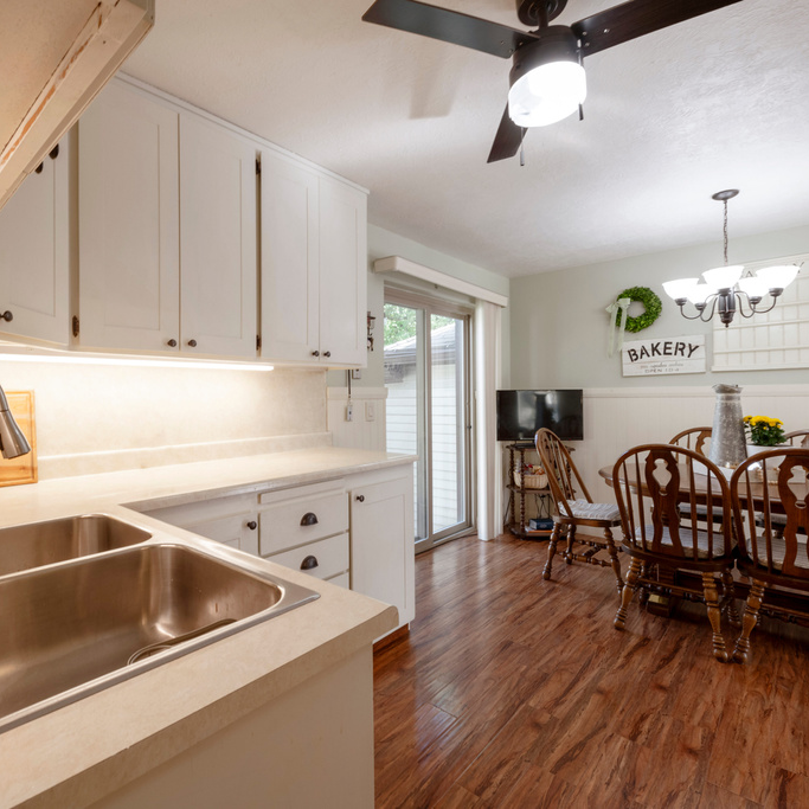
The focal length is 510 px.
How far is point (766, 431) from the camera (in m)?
2.844
